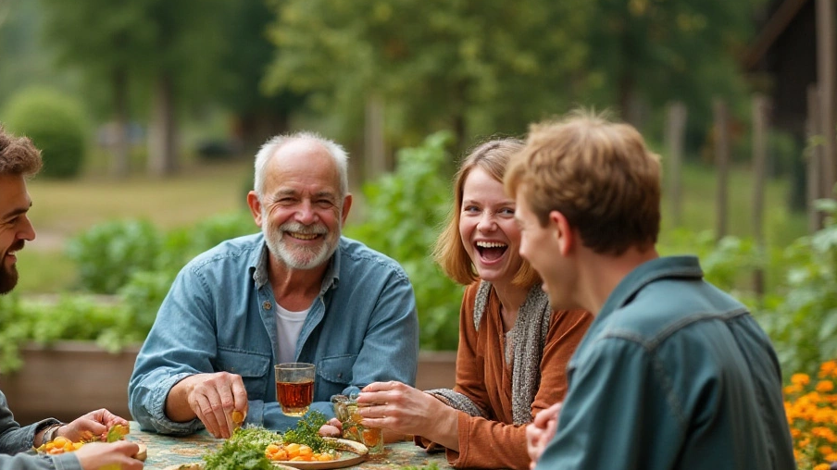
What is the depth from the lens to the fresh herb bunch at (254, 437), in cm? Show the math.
Edge pixels: (233, 432), (283, 440)
Physical span across the line of sight ≈ 13.5 cm
Span in the image = √((283 - 233)² + (440 - 432)²) = 51 px
Focal length ≈ 1200 px
Distance = focal length × physical span / span in the image = 1200 × 13.5 / 51 = 317.6 cm
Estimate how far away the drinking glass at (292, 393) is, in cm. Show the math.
Edge pixels: (294, 362), (294, 416)
Physical span across the line of sight ≈ 15.3 cm
Span in the image = 416 - 362 = 54 px
Distance = focal length × physical span / span in the image = 1200 × 15.3 / 54 = 340.0 cm
